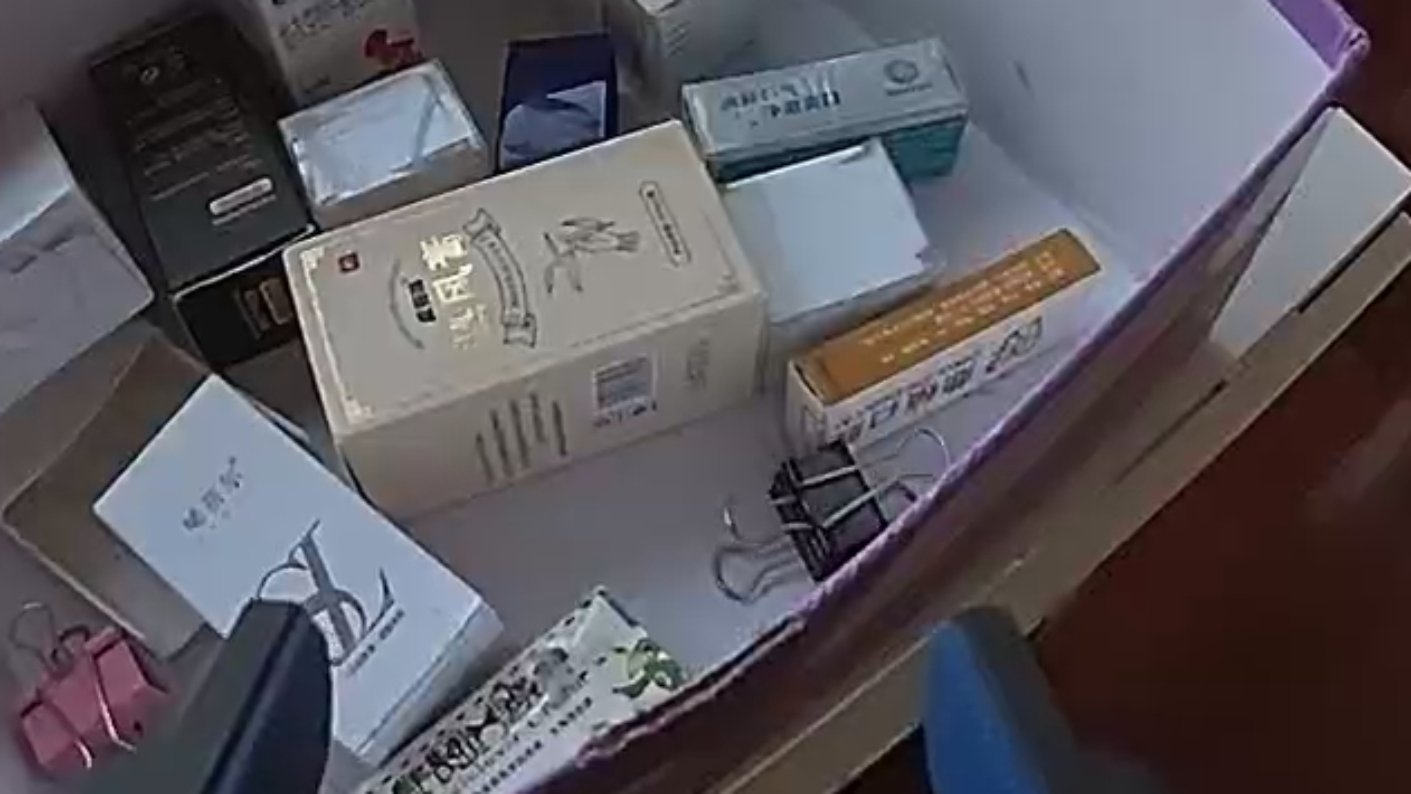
Is the width of the large cream carton located at column 535, row 314 over 4.3 cm?
a: Yes
b: No
a
Does the pink binder clip need to be pushed right or left to be horizontally centred in the photo?
a: right
b: left
a
Which direction, right or left, gets the large cream carton located at column 535, row 314 over to the pink binder clip?
a: left
b: right
a
Which way, up or down in the image, would the pink binder clip have to slide to end up at the large cream carton located at column 535, row 314?
a: up
b: down
a
